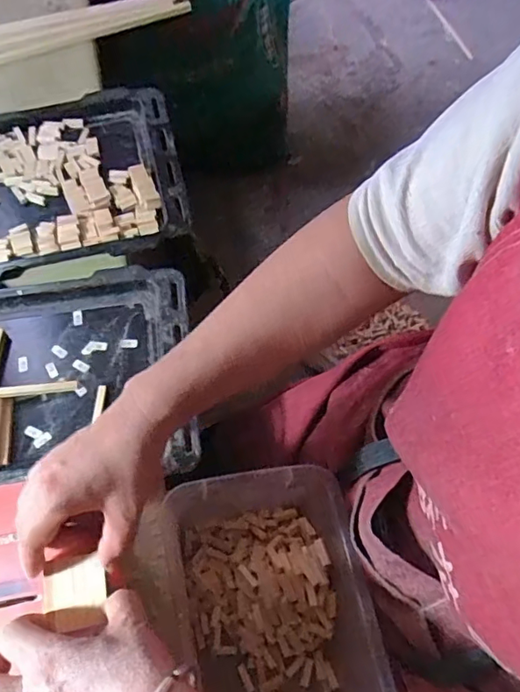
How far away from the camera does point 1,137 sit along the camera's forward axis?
73.8 cm

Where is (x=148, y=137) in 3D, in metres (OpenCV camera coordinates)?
(-0.151, -0.271, 0.744)

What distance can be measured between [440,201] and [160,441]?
232 millimetres

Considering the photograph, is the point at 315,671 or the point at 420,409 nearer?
the point at 420,409

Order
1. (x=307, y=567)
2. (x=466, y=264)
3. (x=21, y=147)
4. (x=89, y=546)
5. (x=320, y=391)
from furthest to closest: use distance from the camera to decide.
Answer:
(x=21, y=147) → (x=320, y=391) → (x=307, y=567) → (x=89, y=546) → (x=466, y=264)

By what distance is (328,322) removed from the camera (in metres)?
0.40

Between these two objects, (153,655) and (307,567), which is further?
(307,567)

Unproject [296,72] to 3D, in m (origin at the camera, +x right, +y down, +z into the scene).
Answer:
(0.106, -0.845, 1.824)

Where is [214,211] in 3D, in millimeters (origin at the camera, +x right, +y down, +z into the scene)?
(-129, -352, 1499)

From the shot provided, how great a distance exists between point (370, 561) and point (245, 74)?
130.7cm

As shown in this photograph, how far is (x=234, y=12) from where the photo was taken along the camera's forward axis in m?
1.26

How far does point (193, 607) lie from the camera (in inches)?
21.68

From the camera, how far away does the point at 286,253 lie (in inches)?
15.54

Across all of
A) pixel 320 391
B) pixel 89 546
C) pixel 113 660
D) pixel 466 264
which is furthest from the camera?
pixel 320 391

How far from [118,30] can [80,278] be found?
46.9 cm

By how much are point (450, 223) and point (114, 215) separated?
472mm

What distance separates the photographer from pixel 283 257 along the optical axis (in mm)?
393

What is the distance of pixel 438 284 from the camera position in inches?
14.95

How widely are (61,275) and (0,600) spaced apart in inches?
15.36

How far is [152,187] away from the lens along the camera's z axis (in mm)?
706

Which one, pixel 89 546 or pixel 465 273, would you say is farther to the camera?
pixel 89 546

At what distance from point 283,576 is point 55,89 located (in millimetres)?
817

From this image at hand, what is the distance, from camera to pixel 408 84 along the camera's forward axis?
72.02 inches
